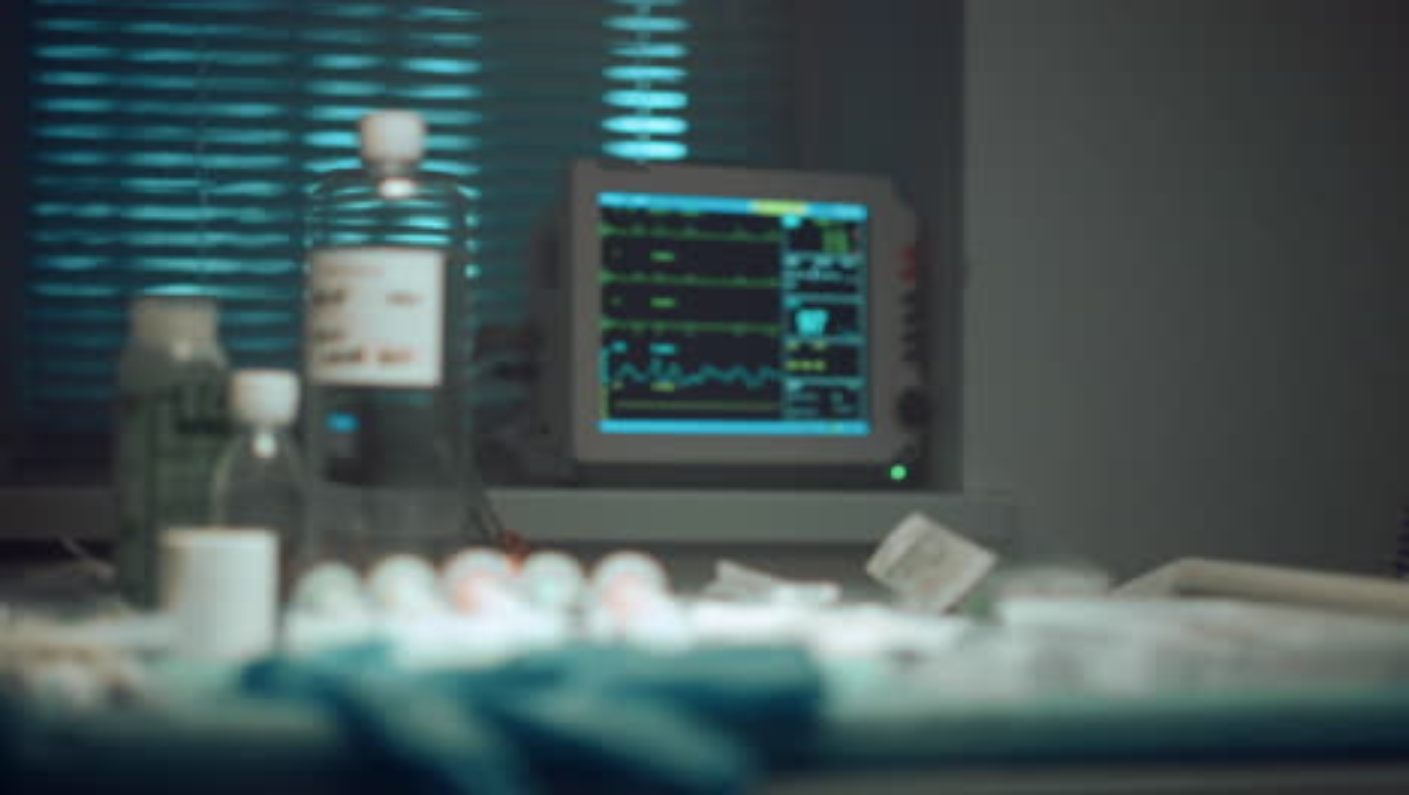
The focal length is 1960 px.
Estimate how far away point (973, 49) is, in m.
1.369
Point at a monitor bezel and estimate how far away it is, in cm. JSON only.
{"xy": [739, 444], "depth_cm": 134.9}
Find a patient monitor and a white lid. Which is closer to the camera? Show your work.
Patient monitor: pixel (730, 326), depth ≈ 136.6 cm
White lid: pixel (173, 317), depth ≈ 97.5 cm
Depths: 97.5 < 136.6
Answer: white lid
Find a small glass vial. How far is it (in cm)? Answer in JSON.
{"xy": [167, 429], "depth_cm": 97.1}
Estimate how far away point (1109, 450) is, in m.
1.381
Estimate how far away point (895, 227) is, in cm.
139.3
